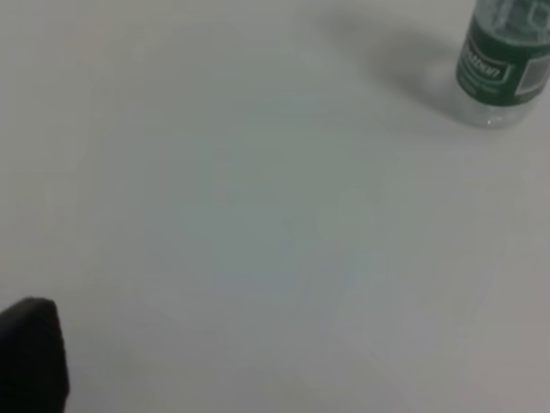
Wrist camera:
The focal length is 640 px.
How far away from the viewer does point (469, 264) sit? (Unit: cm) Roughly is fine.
40 cm.

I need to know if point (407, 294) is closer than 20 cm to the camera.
No.

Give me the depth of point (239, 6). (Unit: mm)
536 mm.

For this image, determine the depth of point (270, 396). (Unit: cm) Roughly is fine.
35 cm.

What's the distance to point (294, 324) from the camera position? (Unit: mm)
377 mm.

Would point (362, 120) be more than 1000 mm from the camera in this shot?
No.

